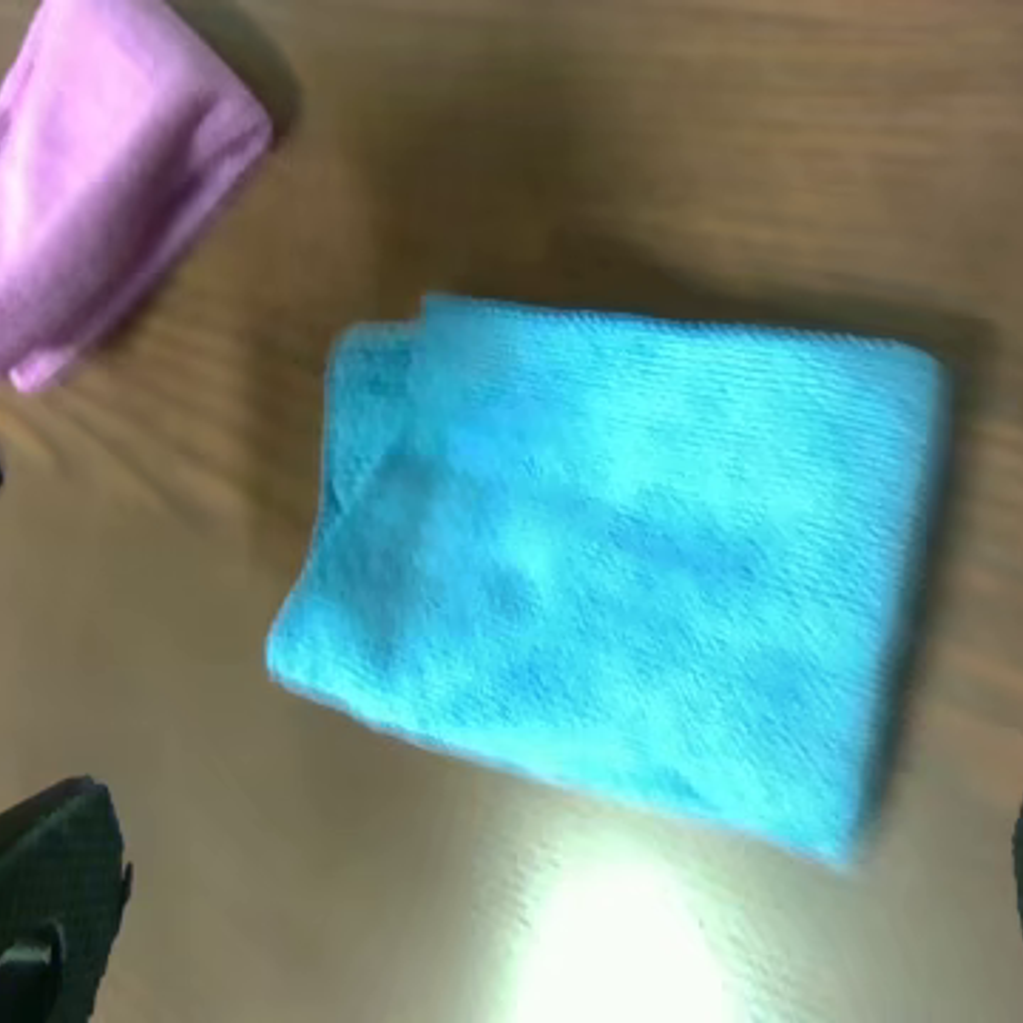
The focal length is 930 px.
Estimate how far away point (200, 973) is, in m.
0.30
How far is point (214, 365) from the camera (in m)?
0.34
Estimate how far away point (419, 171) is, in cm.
30.8
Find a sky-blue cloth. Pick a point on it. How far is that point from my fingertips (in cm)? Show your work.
Where the fingertips would meet: pixel (552, 846), depth ≈ 9.5 cm
Sky-blue cloth: pixel (603, 598), depth ≈ 21.0 cm
Ahead = object depth - fingertip depth = 21.0 - 9.5 = 11.5 cm
Right of the fingertips ≈ 1.1 cm
Down from the fingertips ≈ -1.4 cm
Straight-line distance = √(ahead² + right² + down²) = √(11.5² + 1.1² + (-1.4)²) = 11.6 cm
